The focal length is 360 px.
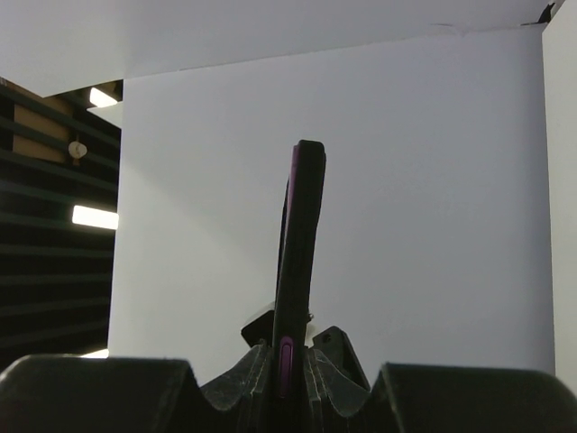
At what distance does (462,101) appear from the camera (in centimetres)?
49.7

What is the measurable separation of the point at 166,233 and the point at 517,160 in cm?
53.9

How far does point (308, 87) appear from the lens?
55.3 centimetres

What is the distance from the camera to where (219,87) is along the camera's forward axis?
1.896 ft

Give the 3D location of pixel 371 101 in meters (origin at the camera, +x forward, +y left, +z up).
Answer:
(0.530, -0.128, 0.170)

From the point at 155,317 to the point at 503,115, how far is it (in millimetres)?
620

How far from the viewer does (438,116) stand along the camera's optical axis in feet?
1.65

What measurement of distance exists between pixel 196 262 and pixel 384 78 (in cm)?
41.1

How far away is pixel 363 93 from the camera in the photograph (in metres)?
0.53

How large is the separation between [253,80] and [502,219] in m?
0.42

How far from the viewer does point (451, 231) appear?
1.602 ft

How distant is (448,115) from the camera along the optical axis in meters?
0.50

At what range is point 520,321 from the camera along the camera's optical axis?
46.6 cm

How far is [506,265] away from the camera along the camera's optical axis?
0.47 m

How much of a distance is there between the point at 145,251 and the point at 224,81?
1.031ft

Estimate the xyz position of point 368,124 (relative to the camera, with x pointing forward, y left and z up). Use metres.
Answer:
(0.529, -0.122, 0.136)

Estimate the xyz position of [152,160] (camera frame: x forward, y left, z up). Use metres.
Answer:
(0.604, 0.229, 0.094)

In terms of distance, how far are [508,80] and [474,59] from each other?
2.17 inches
